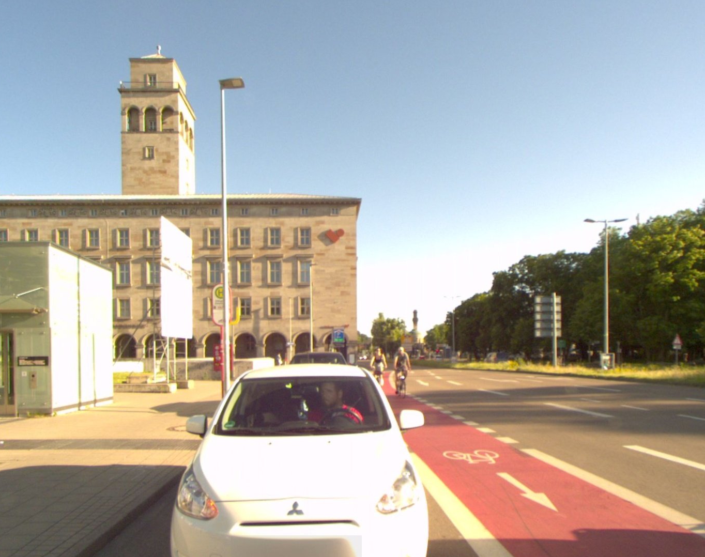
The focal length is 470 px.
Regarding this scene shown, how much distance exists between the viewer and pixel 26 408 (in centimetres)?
1067

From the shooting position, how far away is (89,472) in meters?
6.10

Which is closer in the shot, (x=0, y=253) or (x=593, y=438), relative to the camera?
(x=593, y=438)

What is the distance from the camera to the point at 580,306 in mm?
64327

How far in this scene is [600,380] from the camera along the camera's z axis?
22.5 metres

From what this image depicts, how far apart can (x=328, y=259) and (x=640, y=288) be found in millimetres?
36227

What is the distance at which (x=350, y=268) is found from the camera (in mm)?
57062

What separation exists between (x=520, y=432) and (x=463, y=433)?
45.3 inches

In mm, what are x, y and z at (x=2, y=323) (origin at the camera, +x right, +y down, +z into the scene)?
(-8416, 1087, 10960)

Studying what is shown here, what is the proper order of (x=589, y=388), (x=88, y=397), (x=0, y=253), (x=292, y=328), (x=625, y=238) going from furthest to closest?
(x=625, y=238), (x=292, y=328), (x=589, y=388), (x=88, y=397), (x=0, y=253)

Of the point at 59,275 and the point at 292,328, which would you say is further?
the point at 292,328

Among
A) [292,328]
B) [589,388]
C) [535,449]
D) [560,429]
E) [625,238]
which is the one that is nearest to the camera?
[535,449]

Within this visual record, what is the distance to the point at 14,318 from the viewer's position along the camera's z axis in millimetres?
10980

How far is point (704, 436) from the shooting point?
8316 mm

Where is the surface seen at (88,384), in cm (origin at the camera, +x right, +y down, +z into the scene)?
(-744, 295, 1263)

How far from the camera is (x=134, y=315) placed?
54.8 meters

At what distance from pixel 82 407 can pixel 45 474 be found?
7.12 m

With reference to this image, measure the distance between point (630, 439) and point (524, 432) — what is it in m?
1.84

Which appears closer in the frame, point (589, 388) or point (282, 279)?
point (589, 388)

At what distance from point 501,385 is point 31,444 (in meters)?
18.8

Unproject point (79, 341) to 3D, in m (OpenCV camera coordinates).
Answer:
(-7.39, 1.71, 12.37)

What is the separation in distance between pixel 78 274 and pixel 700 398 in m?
18.3

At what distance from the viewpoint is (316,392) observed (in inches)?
156
